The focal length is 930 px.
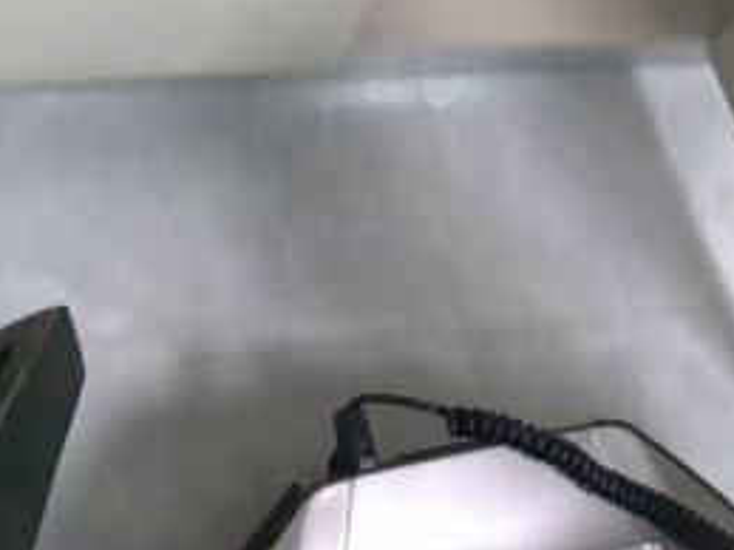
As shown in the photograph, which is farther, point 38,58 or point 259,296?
point 259,296

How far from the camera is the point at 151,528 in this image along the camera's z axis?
0.802 meters

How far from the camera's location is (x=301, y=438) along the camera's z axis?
0.861m

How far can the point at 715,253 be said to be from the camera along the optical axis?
1.044 m

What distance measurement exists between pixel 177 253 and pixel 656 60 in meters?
0.549

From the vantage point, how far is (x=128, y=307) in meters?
0.848

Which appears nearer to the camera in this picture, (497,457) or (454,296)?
(497,457)

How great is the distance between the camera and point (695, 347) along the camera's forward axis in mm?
1006

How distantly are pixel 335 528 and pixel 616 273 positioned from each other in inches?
20.93

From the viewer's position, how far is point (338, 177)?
936mm

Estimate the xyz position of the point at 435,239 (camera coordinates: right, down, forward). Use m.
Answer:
(0.069, -0.033, 0.951)

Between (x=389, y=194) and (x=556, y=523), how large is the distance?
419mm

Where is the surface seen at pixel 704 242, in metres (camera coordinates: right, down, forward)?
(0.376, -0.034, 1.043)

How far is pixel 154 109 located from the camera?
0.897 metres

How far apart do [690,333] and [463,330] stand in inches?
10.47

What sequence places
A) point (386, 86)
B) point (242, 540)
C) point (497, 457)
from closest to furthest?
point (497, 457) → point (242, 540) → point (386, 86)

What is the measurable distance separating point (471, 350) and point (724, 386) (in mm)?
297

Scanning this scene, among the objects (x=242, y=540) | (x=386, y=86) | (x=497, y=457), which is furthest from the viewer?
(x=386, y=86)

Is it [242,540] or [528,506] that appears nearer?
[528,506]

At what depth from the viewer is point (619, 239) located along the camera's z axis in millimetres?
1013

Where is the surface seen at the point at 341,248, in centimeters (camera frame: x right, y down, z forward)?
(-2.5, -2.4, 92.0)

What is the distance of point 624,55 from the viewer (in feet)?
3.091

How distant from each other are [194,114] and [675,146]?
1.757 ft
